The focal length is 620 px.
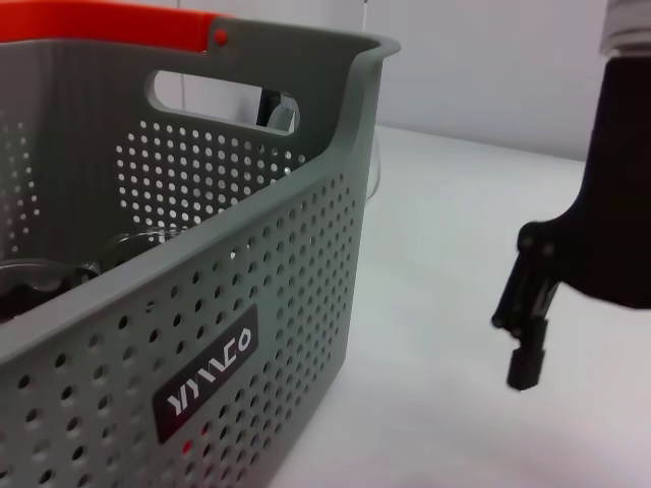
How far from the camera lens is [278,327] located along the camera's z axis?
0.838 feet

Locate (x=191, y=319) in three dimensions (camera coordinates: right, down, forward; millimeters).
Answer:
(-40, 23, 196)

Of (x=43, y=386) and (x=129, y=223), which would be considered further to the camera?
(x=129, y=223)

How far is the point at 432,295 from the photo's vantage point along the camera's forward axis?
0.468 meters

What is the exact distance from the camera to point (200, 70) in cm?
38.7

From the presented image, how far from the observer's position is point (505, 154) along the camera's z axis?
31.90 inches

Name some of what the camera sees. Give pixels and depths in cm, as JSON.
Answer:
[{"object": "orange handle", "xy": [113, 24], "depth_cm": 39.7}]

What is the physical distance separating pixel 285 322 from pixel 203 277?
0.072 meters

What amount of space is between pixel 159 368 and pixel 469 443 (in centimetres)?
20.3

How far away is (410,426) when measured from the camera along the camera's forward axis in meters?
0.338

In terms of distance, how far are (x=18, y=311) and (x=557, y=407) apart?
0.325 metres

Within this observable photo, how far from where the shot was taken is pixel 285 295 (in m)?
0.255

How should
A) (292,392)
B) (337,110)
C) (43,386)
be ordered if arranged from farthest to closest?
(337,110) → (292,392) → (43,386)

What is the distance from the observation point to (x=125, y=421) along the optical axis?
0.179 meters

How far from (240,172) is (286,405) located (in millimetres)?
173

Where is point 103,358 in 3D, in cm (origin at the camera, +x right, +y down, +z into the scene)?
(-5.7, 2.9, 16.5)

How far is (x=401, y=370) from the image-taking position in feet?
1.254

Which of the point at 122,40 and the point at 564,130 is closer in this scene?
the point at 122,40
